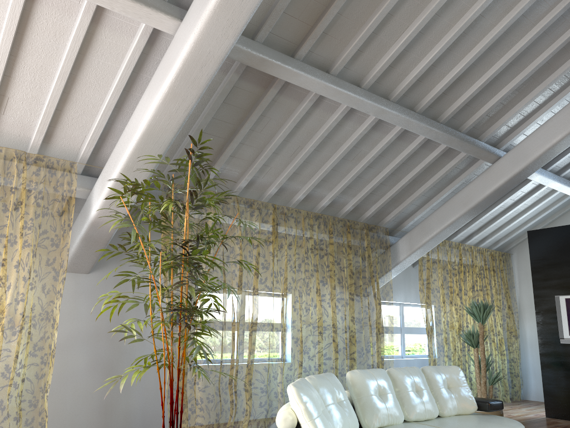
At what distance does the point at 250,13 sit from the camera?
331 centimetres

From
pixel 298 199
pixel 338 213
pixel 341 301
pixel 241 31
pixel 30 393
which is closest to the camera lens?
pixel 241 31

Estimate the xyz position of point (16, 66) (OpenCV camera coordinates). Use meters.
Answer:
(-2.07, -1.14, 3.80)

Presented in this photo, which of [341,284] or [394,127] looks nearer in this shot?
[394,127]

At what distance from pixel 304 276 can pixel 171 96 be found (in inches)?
241

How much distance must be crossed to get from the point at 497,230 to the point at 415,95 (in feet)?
14.0

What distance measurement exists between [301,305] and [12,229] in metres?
5.88

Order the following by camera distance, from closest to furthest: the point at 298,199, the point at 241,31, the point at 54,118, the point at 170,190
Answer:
the point at 241,31
the point at 54,118
the point at 298,199
the point at 170,190

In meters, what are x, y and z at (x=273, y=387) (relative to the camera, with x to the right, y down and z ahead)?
(-0.23, 3.39, 9.68)

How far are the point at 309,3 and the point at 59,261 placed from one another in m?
8.33

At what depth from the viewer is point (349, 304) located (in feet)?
49.1

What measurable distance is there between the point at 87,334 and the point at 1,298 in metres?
12.0

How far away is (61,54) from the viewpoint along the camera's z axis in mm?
3821

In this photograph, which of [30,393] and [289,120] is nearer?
[289,120]

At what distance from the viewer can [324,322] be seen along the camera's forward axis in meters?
10.8

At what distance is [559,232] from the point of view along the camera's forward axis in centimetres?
700

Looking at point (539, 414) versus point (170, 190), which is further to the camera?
point (170, 190)

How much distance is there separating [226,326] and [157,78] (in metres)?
7.32

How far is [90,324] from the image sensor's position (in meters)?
5.22

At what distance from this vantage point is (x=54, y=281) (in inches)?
397

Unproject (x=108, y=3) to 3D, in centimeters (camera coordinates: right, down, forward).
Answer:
(-119, -142, 333)

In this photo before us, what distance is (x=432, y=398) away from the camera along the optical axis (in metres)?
4.14

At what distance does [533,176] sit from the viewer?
268 inches
